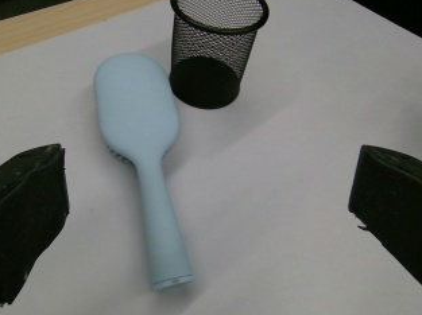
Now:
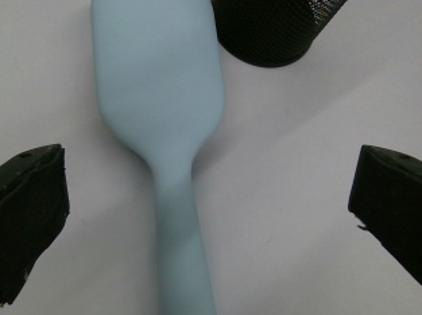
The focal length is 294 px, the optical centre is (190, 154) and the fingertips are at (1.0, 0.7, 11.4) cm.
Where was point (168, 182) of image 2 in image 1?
[146, 171]
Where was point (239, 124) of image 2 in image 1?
[195, 144]
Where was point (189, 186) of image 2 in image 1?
[161, 175]
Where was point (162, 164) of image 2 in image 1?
[141, 161]
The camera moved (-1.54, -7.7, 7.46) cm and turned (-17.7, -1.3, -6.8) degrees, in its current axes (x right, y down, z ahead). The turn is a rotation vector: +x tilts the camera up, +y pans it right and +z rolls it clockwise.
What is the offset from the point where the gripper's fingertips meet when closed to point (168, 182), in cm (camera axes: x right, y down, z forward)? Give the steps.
In image 1: (146, 171)
Lens distortion: small
With the camera's turn undone = (146, 171) rotated by (17.7, 1.3, 6.8) degrees = (155, 74)
Disparity in y = 74 - 182 = -108 px
Pixels from centre = 74 - 154 = -80 px
Depth = (focal length · move down - pixels from centre · move ahead) / disparity = (294 · (-7.7) - (-80) · 7.46) / (-108) = (-2263.8 - (-596.8)) / (-108) = -1667 / (-108) = 15.4 cm
Right of the camera = (x - centre x) · depth / focal length = (168 - 190) · 15.4 / 294 = -1.2 cm
Down from the camera = (y - centre y) · depth / focal length = (182 - 154) · 15.4 / 294 = 1.5 cm
Offset = (right, down, depth) - fingertips = (-1.2, 1.5, 15.4) - (1.0, 0.7, 11.4) = (-2.2, 0.8, 4.0) cm
Would closing now pinch that exact spot? no
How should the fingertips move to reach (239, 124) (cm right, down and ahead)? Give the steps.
In image 1: (195, 144)
Lens distortion: small
With the camera's turn undone = (195, 144) rotated by (17.7, 1.3, 6.8) degrees = (209, 50)
Disparity in y = 50 - 124 = -74 px
Pixels from centre = 50 - 154 = -104 px
Depth = (focal length · move down - pixels from centre · move ahead) / disparity = (294 · (-7.7) - (-104) · 7.46) / (-74) = (-2263.8 - (-775.84)) / (-74) = -1487.96 / (-74) = 20.1 cm
Right of the camera = (x - centre x) · depth / focal length = (239 - 190) · 20.1 / 294 = 3.4 cm
Down from the camera = (y - centre y) · depth / focal length = (124 - 154) · 20.1 / 294 = -2.1 cm
Offset = (right, down, depth) - fingertips = (3.4, -2.1, 20.1) - (1.0, 0.7, 11.4) = (2.4, -2.8, 8.7) cm
Would closing now pinch that exact spot? no
